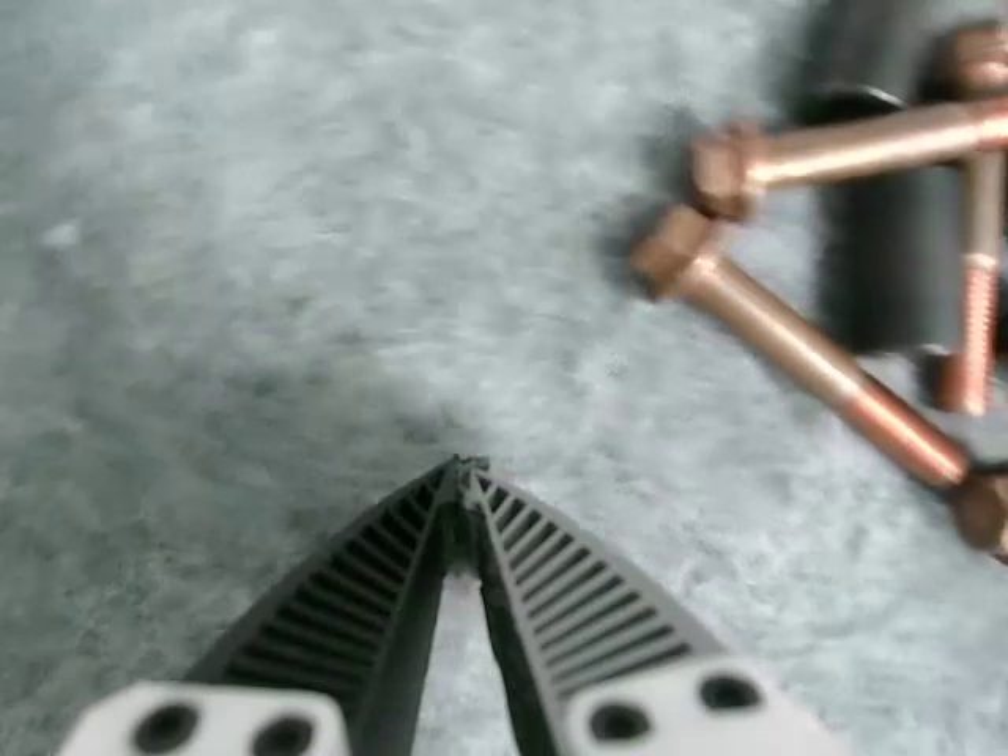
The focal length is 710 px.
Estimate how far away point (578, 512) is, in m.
0.130
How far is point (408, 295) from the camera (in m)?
0.130
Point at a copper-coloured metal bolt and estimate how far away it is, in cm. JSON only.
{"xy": [978, 48], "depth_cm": 12.4}
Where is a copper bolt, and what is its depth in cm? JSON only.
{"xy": [684, 263], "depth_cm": 12.1}
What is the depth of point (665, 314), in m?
0.132
